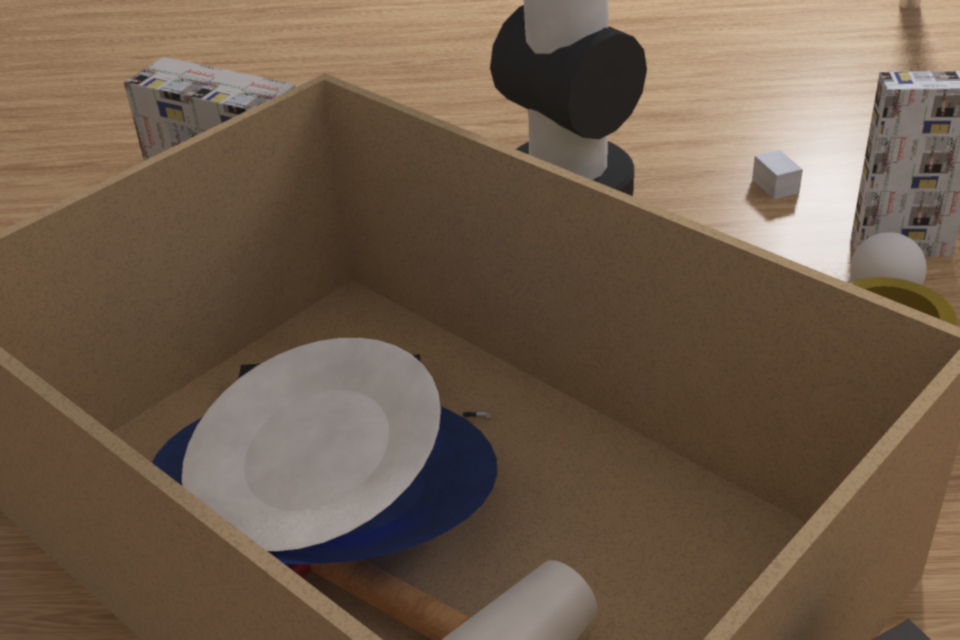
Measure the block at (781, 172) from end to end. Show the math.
True size ≈ 5.3 cm
Opposite edges: (753, 180), (801, 168)
Size in the image = √((801 - 753)² + (180 - 168)²) = 49 px
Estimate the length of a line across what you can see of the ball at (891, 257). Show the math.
True size ≈ 6.1 cm
Opposite edges: (853, 256), (924, 259)
Size in the image = √((924 - 853)² + (259 - 256)²) = 71 px
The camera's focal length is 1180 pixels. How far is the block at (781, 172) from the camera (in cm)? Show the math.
Distance = focal length · true size / size in the image = 1180 · 5.3 / 49 = 127.6 cm
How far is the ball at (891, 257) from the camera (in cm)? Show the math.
Distance = focal length · true size / size in the image = 1180 · 6.1 / 71 = 101.4 cm
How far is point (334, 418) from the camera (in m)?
0.862
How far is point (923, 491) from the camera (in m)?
0.739
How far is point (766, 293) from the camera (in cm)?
80.2
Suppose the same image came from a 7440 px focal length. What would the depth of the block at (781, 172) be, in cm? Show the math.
Distance = focal length · true size / size in the image = 7440 · 5.3 / 49 = 804.7 cm
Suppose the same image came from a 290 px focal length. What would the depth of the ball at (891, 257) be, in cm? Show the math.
Distance = focal length · true size / size in the image = 290 · 6.1 / 71 = 24.9 cm
